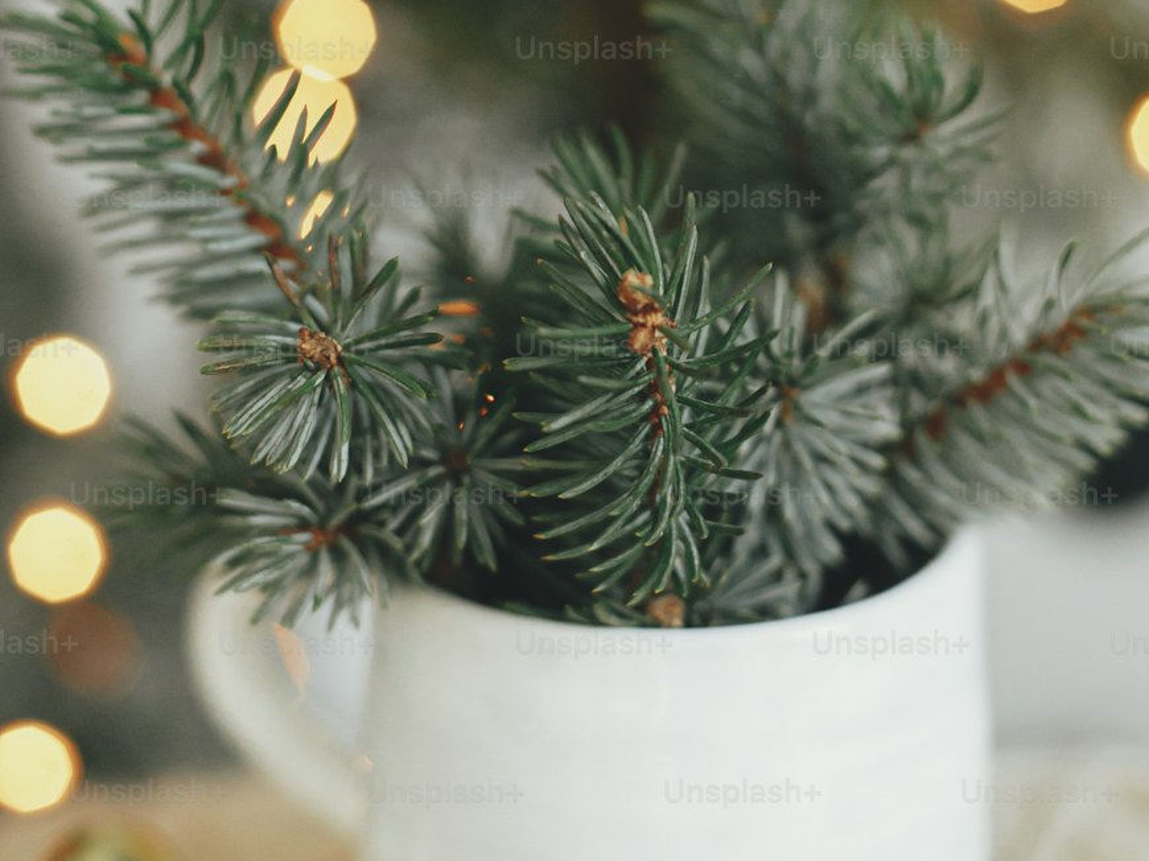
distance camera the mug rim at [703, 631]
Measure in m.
0.308 m
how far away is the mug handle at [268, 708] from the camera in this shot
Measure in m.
0.376 m
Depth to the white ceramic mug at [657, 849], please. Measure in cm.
31.4 cm
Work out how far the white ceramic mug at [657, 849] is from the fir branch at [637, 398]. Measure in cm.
6.7 cm
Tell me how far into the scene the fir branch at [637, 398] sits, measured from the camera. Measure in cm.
28.9 cm
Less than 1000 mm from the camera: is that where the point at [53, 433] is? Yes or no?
Yes
